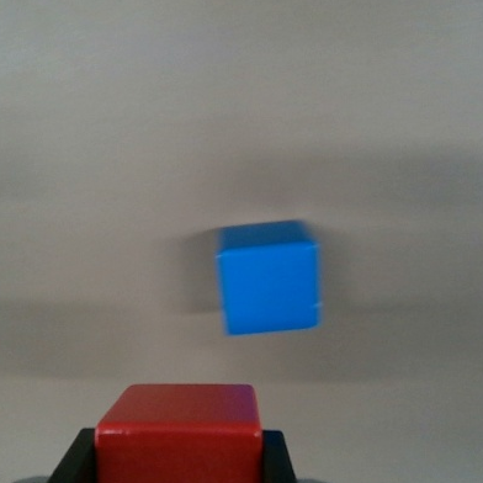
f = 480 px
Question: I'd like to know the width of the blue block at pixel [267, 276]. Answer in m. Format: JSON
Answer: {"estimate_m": 0.051}

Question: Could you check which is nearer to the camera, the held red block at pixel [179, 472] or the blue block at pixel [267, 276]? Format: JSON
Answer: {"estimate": "held red block"}

